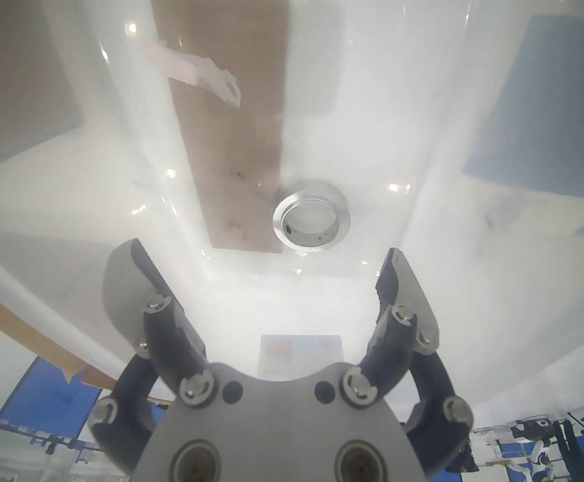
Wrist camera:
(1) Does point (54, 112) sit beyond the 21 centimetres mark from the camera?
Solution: no
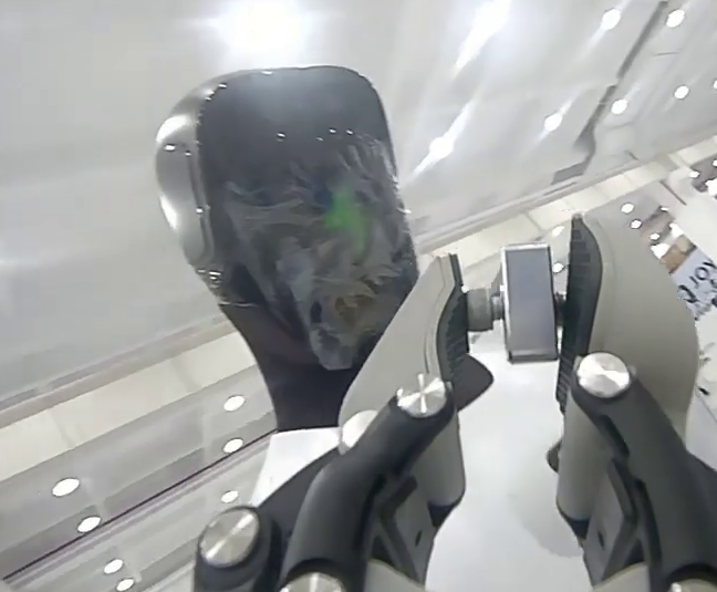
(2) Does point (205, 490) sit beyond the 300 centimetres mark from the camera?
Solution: yes
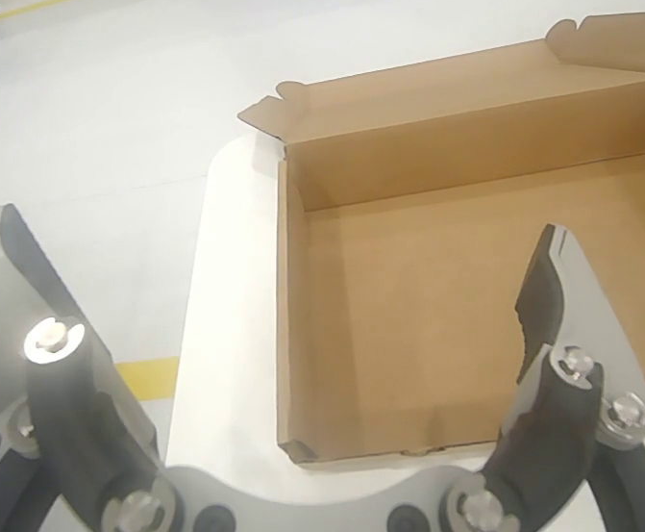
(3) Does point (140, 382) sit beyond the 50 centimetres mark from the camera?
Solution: yes
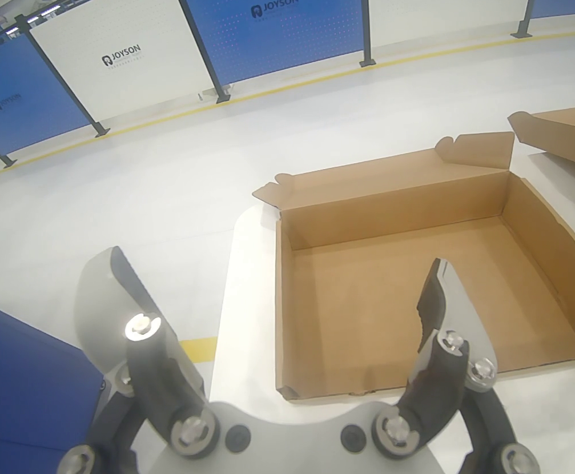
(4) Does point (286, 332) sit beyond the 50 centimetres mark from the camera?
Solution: no
